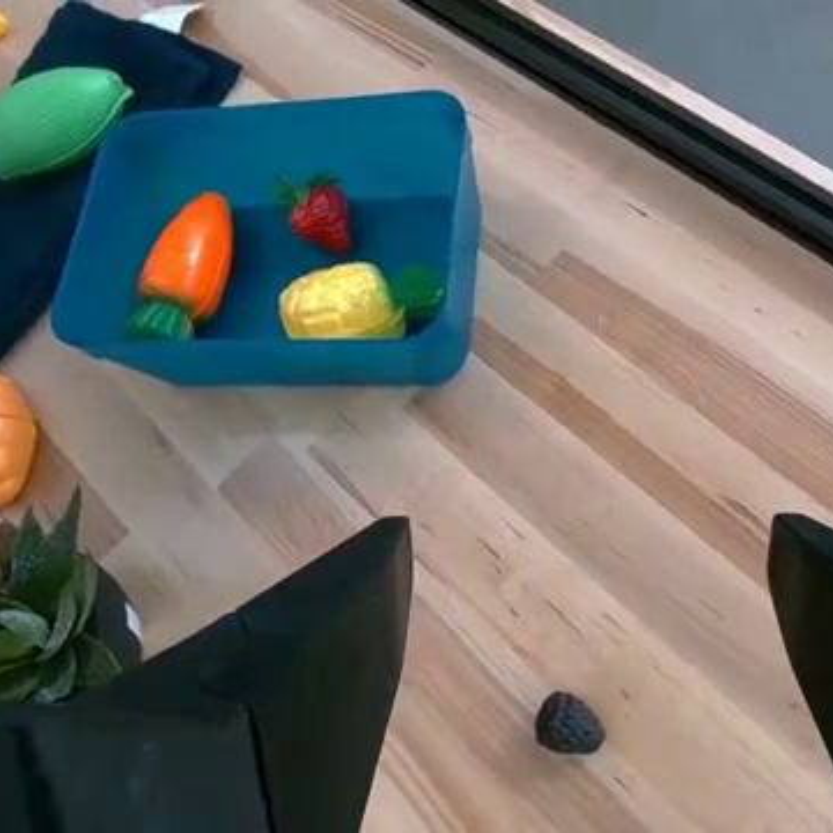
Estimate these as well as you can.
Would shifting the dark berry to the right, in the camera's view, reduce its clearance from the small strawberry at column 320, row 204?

no

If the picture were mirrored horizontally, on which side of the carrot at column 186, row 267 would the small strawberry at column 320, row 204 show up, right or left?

left

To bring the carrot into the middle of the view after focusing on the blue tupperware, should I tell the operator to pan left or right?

left

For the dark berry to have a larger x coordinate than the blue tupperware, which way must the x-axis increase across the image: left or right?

right

